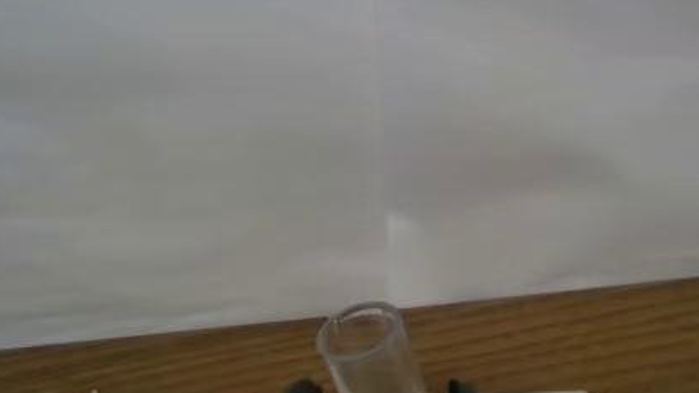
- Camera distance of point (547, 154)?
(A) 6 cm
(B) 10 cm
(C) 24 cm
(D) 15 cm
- C
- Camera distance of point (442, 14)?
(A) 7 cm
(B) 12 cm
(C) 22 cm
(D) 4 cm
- C
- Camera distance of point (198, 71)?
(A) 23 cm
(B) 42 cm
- A
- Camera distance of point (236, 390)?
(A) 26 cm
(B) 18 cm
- A
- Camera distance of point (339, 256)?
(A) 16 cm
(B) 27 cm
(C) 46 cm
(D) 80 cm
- B
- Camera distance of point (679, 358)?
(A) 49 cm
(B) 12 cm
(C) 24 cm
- C
